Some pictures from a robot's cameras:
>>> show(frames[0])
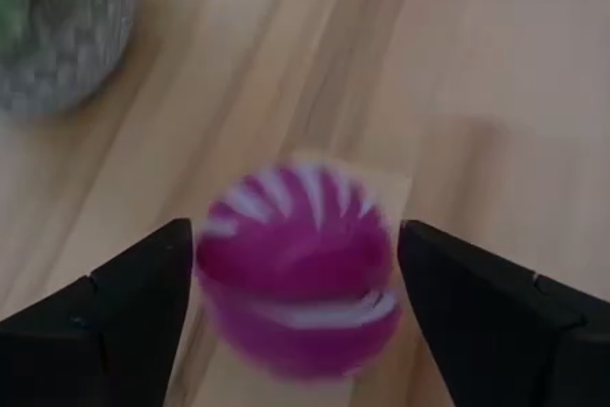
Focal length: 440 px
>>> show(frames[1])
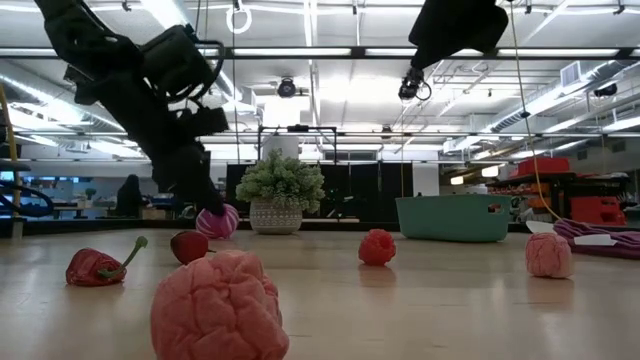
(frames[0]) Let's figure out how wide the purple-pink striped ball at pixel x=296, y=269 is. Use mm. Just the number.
48
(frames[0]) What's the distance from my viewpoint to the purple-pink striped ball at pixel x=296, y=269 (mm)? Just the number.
100
